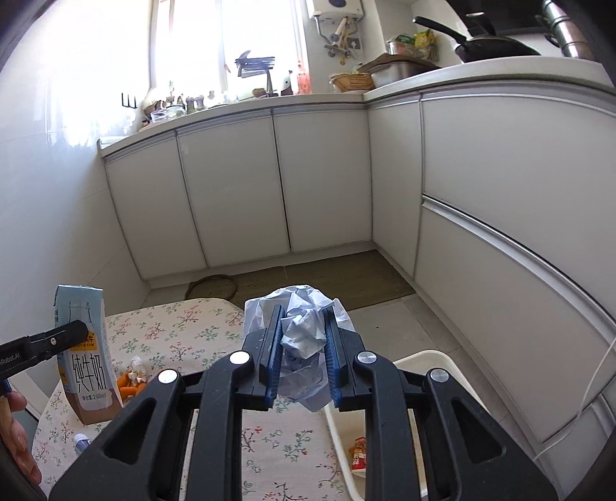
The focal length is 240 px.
Estimate how far from the lens the surface at (402, 220) is.
1. 146.2 cm 2. 82.3 cm

2. 82.3 cm

Please report the distance between the lens and the surface at (329, 106).
1. 84.0 cm 2. 51.1 cm 3. 31.1 cm

1. 84.0 cm

Given the surface at (305, 101) and the surface at (368, 198), return the one closer to the camera.
1. the surface at (368, 198) 2. the surface at (305, 101)

2. the surface at (305, 101)

Pick the nearer of the surface at (496, 163) and the surface at (231, 248).
1. the surface at (231, 248) 2. the surface at (496, 163)

2. the surface at (496, 163)

how far away is the surface at (335, 235) from the camera in this shot
1. 183.0 cm 2. 111.5 cm

2. 111.5 cm

Estimate how far the surface at (305, 101) lies from the surface at (402, 220) in the physical scene.
1. 27.5 cm 2. 60.2 cm

2. 60.2 cm

dist the surface at (329, 106) to the surface at (335, 235)?
1. 12.4 cm 2. 27.0 cm 3. 59.1 cm

3. 59.1 cm

what's the real distance the surface at (231, 248) to the surface at (496, 163)
1. 48.2 cm 2. 475.7 cm 3. 221.8 cm 4. 103.4 cm

4. 103.4 cm

